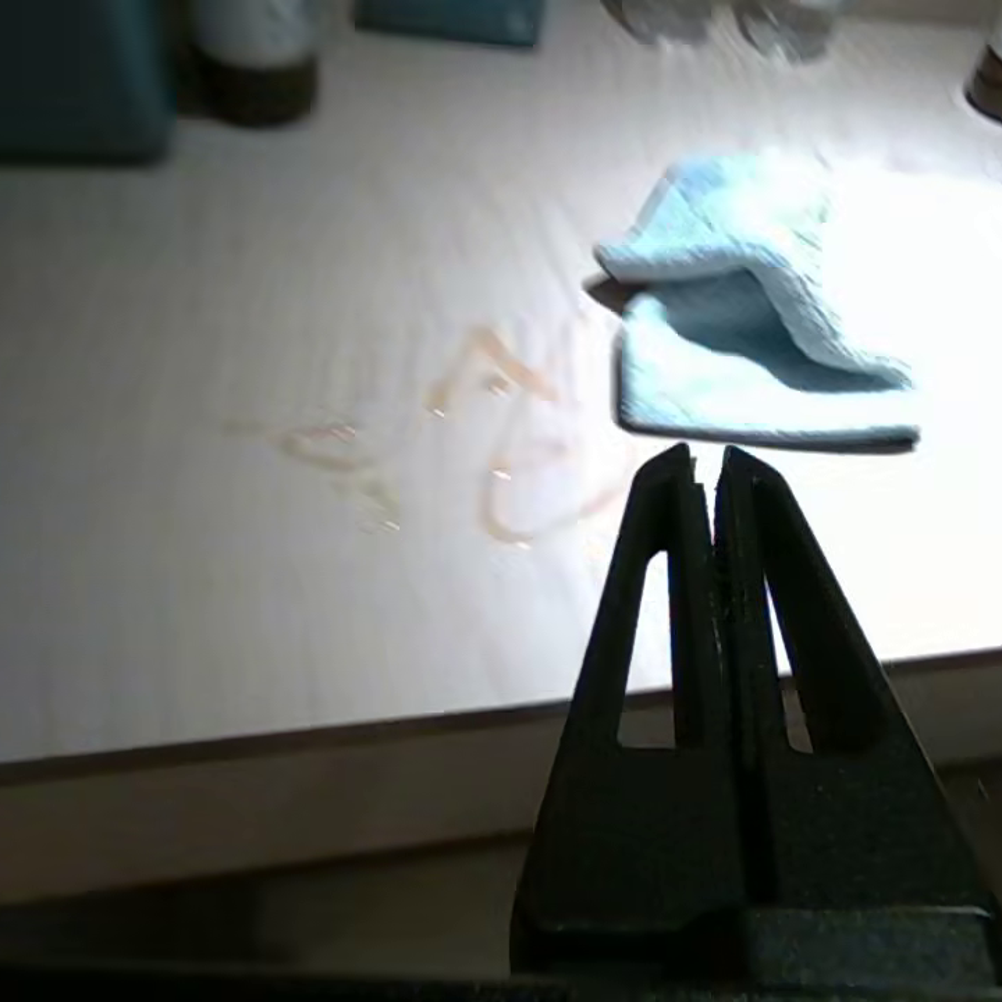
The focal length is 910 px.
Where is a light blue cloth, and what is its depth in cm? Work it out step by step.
Position in the image: (742, 363)
Edge pixels: (734, 157), (771, 444)
Span in pixels = √((771 − 734)² + (444 − 157)²) = 289 px
Physical span ≈ 14.6 cm
Distance from the camera = focal length × physical span / span in pixels = 910 × 14.6 / 289 = 46.0 cm
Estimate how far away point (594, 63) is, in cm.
59.7
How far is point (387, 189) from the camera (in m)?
0.487
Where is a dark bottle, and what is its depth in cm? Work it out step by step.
Position in the image: (279, 74)
Edge pixels: (198, 63), (317, 63)
Span in pixels = 317 − 198 = 119 px
Physical span ≈ 6.0 cm
Distance from the camera = focal length × physical span / span in pixels = 910 × 6.0 / 119 = 45.9 cm
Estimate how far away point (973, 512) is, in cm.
42.9
